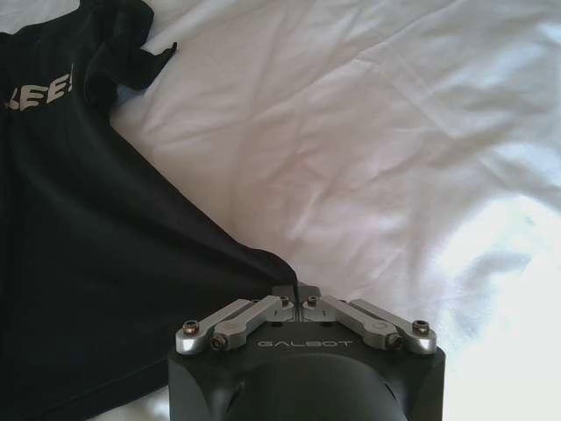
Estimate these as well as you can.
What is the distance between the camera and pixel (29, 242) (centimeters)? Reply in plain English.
The depth of pixel (29, 242) is 32.0cm.
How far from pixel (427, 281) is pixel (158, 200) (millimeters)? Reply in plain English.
Taking depth into account, pixel (158, 200) and pixel (427, 281) are 219mm apart.
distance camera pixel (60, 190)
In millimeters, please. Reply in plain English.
The camera sees pixel (60, 190) at a depth of 347mm.
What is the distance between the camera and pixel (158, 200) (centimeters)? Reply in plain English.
Measured from the camera, pixel (158, 200) is 29.1cm away.
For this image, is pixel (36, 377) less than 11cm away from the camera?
No
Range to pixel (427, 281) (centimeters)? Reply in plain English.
The z-distance from the camera to pixel (427, 281) is 23.0cm.
